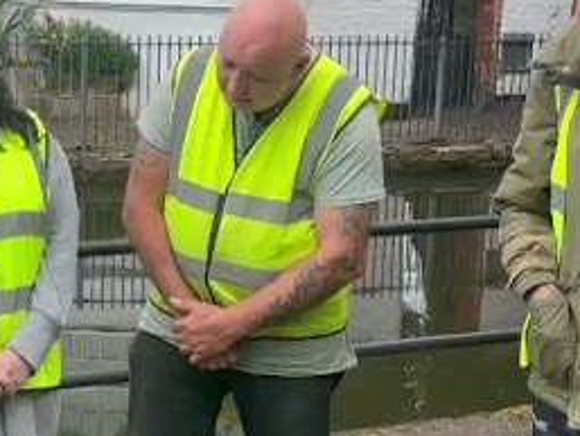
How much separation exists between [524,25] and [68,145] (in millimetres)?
7169

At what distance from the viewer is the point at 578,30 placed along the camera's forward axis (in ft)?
9.33

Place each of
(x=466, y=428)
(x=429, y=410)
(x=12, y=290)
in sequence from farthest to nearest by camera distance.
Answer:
(x=429, y=410), (x=466, y=428), (x=12, y=290)

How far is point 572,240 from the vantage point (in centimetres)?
285

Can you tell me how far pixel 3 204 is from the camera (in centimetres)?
277

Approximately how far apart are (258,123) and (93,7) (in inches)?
578

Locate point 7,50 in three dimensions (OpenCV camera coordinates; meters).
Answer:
(-3.48, -2.06, 15.45)

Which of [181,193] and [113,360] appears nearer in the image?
[181,193]

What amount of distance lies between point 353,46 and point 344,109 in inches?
549

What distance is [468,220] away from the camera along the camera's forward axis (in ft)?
13.8

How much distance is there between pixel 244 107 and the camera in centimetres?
292

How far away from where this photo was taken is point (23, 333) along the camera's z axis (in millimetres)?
2818

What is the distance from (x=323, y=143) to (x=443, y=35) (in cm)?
1554

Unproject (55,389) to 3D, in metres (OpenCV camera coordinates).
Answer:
(-0.54, 0.40, 2.94)

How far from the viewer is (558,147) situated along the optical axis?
290cm

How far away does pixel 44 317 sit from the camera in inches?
112

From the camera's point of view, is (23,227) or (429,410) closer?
(23,227)

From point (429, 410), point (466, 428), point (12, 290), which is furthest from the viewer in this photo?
point (429, 410)

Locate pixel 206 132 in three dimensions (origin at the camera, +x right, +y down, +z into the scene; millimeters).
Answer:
(-195, -201, 2976)

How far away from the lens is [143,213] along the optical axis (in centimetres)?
303

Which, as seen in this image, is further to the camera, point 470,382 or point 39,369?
point 470,382

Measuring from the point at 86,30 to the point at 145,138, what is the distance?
13.6 meters

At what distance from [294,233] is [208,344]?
1.06 ft
